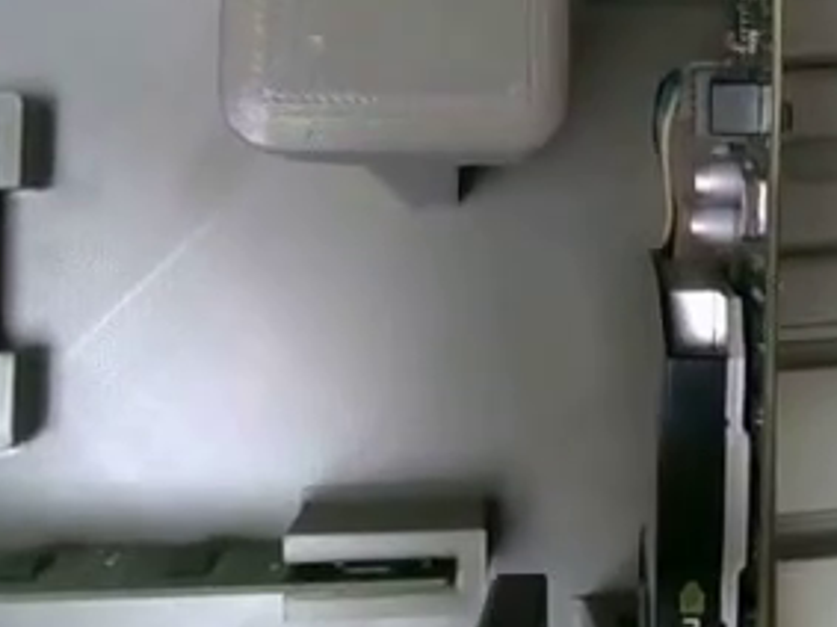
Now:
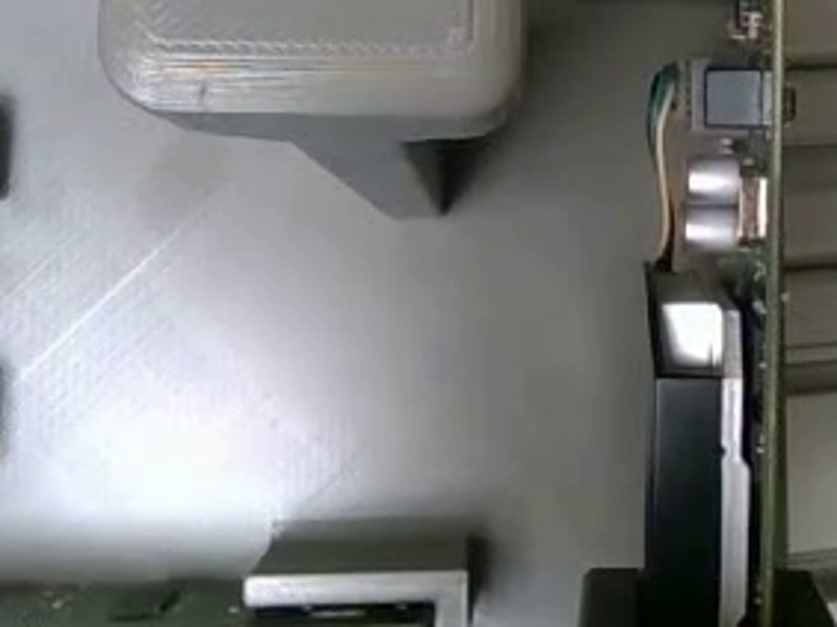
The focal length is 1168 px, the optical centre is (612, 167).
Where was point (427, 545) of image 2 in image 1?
[447, 507]
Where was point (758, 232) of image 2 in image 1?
[759, 229]
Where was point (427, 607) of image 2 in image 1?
[449, 563]
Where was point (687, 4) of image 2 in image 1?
[684, 6]
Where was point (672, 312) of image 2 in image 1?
[682, 299]
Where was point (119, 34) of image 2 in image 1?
[241, 87]
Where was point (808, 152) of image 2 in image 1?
[796, 146]
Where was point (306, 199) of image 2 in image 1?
[330, 190]
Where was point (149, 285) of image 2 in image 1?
[185, 269]
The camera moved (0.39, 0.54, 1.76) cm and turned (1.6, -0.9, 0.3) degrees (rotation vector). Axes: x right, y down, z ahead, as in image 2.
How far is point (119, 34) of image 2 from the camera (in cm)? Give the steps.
In image 1: (241, 87)
Lens distortion: small
Without the rotation = (241, 87) rotated by (-1.6, 0.9, -0.3) degrees = (261, 122)
Parallax in x = 261 - 119 = 142 px
Pixels from centre = 261 - 612 = -351 px
Depth = (focal length × move right - pixels from centre × move ahead) / parallax = (1168 × 0.39 - (-351) × 1.76) / 142 = (455.52 - (-617.76)) / 142 = 1073.28 / 142 = 7.6 cm
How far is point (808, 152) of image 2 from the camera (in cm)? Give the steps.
In image 1: (796, 146)
Lens distortion: small
Without the rotation = (796, 146) rotated by (-1.6, 0.9, -0.3) degrees = (815, 178)
Parallax in y = 178 - 152 = 26 px
Pixels from centre = 178 - 167 = 11 px
Depth = (focal length × move down - pixels from centre × move ahead) / parallax = (1168 × 0.54 - 11 × 1.76) / 26 = (630.72 - 19.36) / 26 = 611.36 / 26 = 23.5 cm
